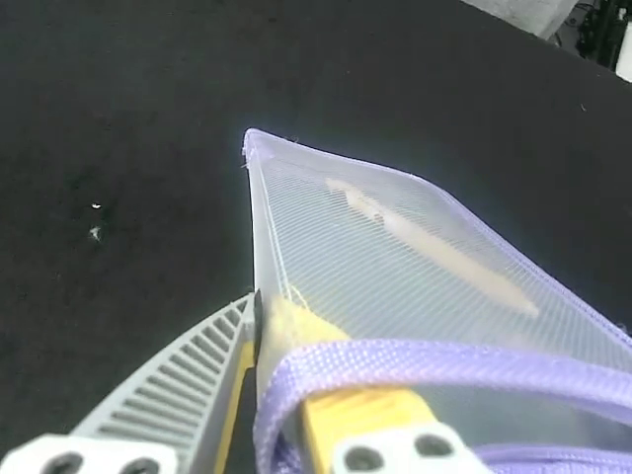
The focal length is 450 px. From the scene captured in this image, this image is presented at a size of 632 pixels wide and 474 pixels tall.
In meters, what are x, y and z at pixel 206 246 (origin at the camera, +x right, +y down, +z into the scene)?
(-0.063, 0.010, 0.285)

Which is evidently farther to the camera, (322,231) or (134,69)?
(134,69)

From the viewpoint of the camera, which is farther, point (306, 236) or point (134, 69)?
point (134, 69)

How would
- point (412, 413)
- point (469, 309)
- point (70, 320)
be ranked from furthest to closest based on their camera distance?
point (70, 320) > point (469, 309) > point (412, 413)

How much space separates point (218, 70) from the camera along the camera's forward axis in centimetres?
30.5

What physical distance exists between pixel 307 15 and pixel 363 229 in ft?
0.60

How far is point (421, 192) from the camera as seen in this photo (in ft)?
0.91

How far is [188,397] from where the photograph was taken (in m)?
0.09

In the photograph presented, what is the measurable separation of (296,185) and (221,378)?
157mm

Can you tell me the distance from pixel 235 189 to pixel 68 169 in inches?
4.08

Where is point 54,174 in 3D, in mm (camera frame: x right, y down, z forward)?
(-156, -35, 281)

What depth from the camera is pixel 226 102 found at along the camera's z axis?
0.992 feet

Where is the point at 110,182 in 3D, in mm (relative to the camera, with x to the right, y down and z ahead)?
(-123, -31, 284)

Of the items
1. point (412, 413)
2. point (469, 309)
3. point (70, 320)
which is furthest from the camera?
point (70, 320)

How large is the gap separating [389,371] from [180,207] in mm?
227

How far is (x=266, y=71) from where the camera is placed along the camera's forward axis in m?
0.31

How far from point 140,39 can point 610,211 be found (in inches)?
13.69

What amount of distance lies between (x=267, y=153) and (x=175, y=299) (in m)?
0.11

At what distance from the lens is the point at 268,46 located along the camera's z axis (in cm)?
31.2

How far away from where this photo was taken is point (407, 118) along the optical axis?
0.32 m

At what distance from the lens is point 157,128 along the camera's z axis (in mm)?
294

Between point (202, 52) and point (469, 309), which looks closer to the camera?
point (469, 309)

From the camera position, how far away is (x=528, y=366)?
0.305 feet
